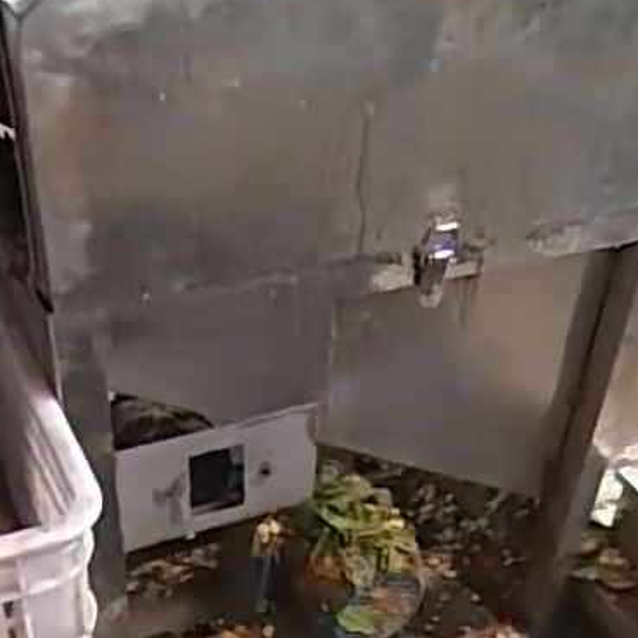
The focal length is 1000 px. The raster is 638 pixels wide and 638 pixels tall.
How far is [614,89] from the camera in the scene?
0.870m

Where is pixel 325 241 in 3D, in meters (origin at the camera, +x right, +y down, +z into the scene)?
(0.006, -0.059, 0.796)

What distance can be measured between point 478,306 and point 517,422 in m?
0.187

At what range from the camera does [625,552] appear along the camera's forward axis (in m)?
1.289

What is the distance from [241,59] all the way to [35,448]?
33.2cm

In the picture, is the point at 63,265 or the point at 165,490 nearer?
the point at 63,265

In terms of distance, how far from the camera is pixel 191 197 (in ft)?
2.346

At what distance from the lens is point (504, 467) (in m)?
1.102

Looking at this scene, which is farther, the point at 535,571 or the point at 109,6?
the point at 535,571

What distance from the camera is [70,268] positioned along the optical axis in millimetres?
694

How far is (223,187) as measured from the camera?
0.721 m

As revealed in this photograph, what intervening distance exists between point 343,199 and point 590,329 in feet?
1.277

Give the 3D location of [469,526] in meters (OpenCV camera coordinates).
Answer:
(0.219, 0.300, 1.420)

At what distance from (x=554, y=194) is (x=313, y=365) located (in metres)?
0.256

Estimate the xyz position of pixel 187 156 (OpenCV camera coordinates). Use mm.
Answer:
(-89, -107, 699)

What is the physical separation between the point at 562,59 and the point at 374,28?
0.201 m

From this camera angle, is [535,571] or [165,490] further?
[535,571]

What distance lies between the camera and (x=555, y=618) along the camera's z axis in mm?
1303

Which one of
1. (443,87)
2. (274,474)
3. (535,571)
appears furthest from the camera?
(535,571)

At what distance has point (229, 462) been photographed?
3.031 feet

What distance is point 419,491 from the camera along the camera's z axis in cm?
148.2

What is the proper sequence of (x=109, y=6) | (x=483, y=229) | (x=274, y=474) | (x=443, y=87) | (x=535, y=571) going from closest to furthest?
(x=109, y=6), (x=443, y=87), (x=483, y=229), (x=274, y=474), (x=535, y=571)

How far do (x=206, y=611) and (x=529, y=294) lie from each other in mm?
651
